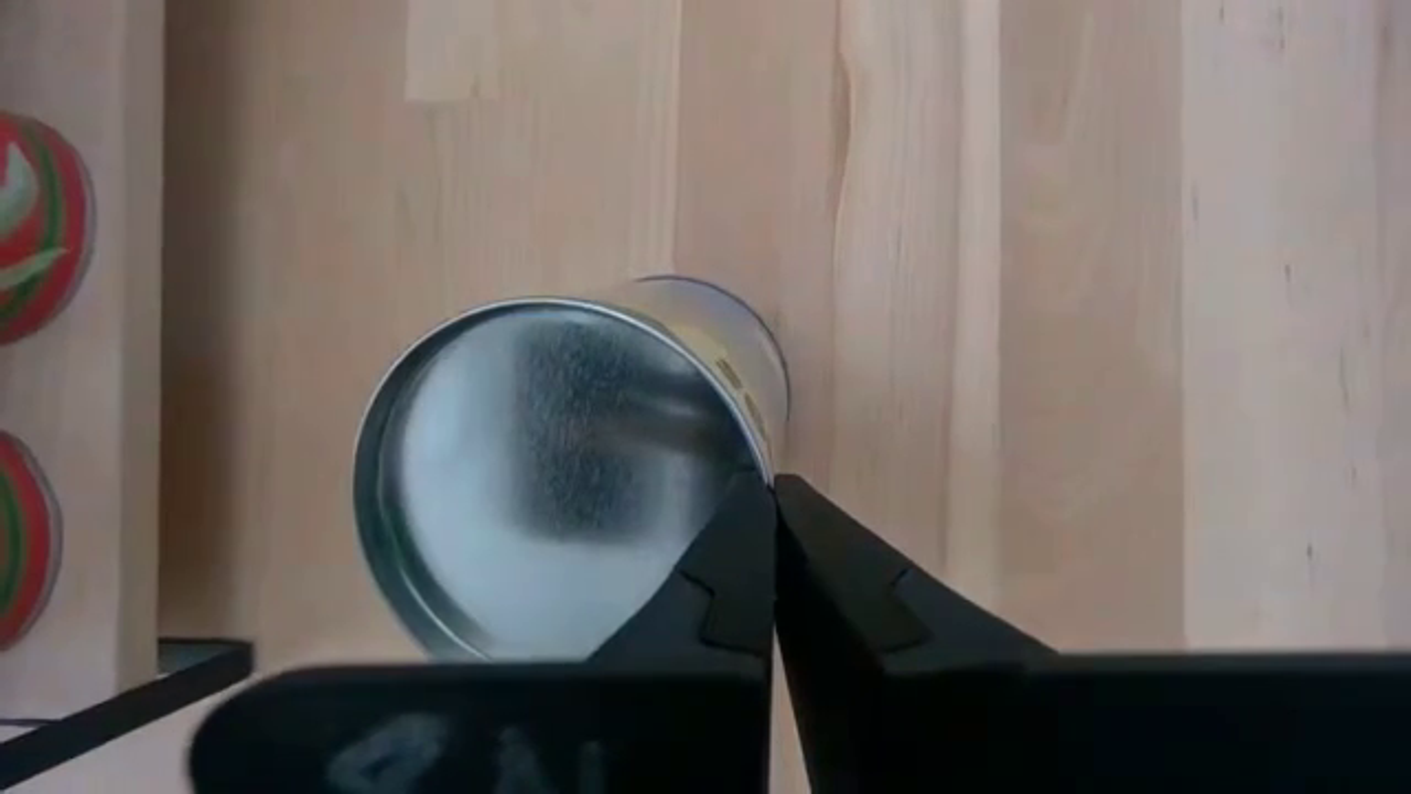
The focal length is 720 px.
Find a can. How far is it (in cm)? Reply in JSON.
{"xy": [47, 190], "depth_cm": 18.7}
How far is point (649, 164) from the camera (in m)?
0.218
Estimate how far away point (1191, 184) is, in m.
0.191
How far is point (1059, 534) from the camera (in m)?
0.192
